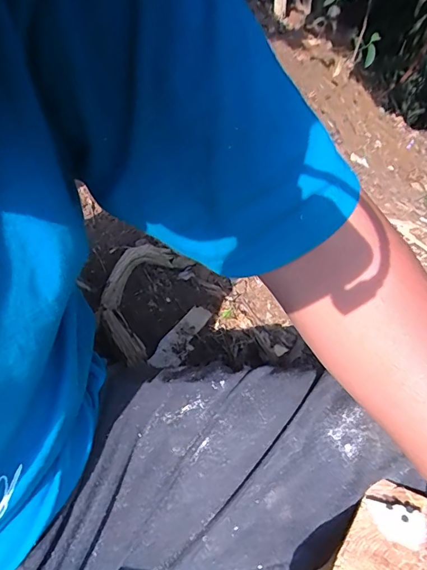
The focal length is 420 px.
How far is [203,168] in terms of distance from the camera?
7.93 inches

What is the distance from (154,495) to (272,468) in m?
0.101

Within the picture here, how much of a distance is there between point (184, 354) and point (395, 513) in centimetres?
39.2

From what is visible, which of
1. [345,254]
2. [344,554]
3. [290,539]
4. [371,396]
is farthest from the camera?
[290,539]

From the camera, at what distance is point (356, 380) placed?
249 mm

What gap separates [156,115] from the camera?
0.601 feet

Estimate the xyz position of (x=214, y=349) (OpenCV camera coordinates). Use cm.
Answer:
(0.1, 10.7, 69.8)

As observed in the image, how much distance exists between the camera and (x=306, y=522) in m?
0.360

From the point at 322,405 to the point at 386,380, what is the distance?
155mm

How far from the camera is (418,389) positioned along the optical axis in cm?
22.9

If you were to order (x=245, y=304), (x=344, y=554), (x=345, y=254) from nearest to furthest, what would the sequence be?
(x=345, y=254) → (x=344, y=554) → (x=245, y=304)

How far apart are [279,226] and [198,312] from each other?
0.542 m

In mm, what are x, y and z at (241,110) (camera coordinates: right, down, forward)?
(13, -80, 193)

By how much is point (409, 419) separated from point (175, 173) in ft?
0.609

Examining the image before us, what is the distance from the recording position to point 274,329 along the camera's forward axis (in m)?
0.790

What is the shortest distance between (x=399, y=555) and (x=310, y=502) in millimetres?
73

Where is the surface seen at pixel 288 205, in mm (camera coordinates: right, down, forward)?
(39, -41, 218)

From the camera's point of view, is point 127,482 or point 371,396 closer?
point 371,396

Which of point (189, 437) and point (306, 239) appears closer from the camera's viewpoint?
point (306, 239)

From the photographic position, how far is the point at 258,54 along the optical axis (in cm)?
20.1

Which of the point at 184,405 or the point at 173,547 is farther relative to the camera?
the point at 184,405

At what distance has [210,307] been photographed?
764 millimetres

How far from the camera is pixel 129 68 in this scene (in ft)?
0.558
